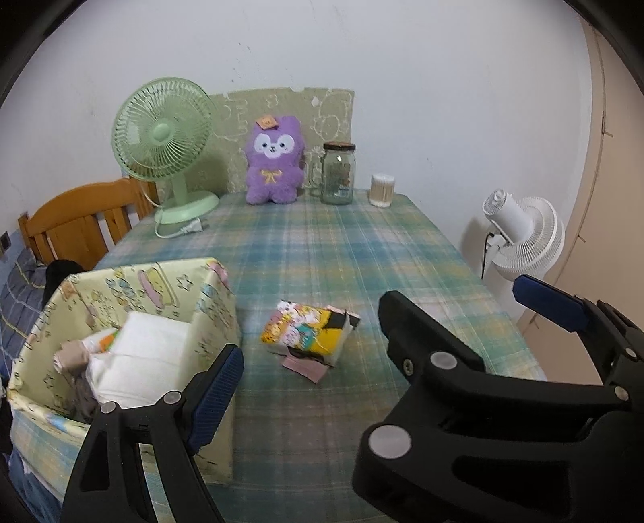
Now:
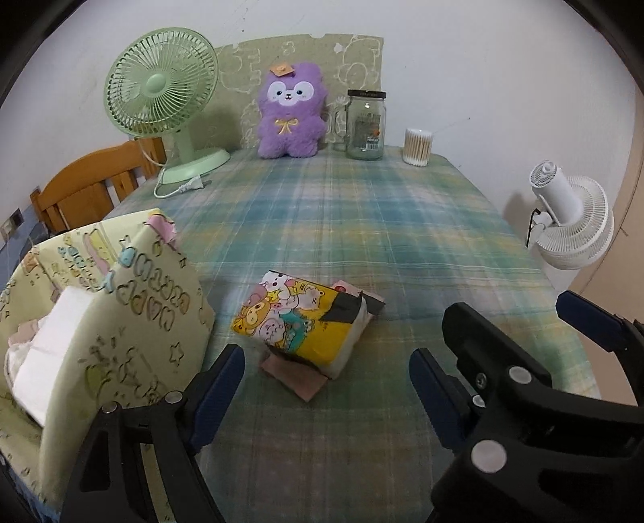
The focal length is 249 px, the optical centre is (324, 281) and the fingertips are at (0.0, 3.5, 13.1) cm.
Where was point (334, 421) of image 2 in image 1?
[336, 395]
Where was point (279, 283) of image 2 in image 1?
[290, 308]
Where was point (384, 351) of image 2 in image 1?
[363, 349]
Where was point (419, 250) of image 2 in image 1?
[384, 280]
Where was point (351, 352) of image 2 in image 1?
[341, 350]
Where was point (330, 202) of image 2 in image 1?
[313, 246]
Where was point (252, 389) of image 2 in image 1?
[277, 379]
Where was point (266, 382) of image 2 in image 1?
[285, 374]
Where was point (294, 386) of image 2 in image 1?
[306, 374]
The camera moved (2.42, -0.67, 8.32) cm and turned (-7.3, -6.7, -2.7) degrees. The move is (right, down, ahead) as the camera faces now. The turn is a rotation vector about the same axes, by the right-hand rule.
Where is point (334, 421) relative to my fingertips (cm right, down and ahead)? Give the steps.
Match in image 1: (336, 395)
Lens distortion: too large to triangulate
Depth ≈ 12.8 cm
Right of the camera ≈ 0.6 cm
Down from the camera ≈ 8.2 cm
From the fingertips = (right, down, depth) - fingertips = (0.6, 8.2, 12.8) - (0.0, 3.5, 13.1) = (0.6, 4.7, -0.3) cm
Between the fingers? no
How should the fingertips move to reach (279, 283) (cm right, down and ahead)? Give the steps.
Match in image 1: (290, 308)
Lens distortion: small
With the camera's turn undone = (290, 308) rotated by (7.3, 6.7, 2.7) degrees = (319, 275)
Disparity in x = 319 - 279 = 40 px
Pixels from centre = 319 - 324 = -5 px
Depth = (focal length × move right - pixels from centre × move ahead) / disparity = (249 × 2.42 - (-5) × 8.32) / 40 = (602.58 - (-41.6)) / 40 = 644.18 / 40 = 16.1 cm
Right of the camera = (x - centre x) × depth / focal length = (279 - 324) × 16.1 / 249 = -2.9 cm
Down from the camera = (y - centre y) × depth / focal length = (283 - 281) × 16.1 / 249 = 0.1 cm
From the fingertips = (right, down, depth) - fingertips = (-2.9, 0.1, 16.1) - (0.0, 3.5, 13.1) = (-2.9, -3.4, 3.0) cm
Between the fingers? no
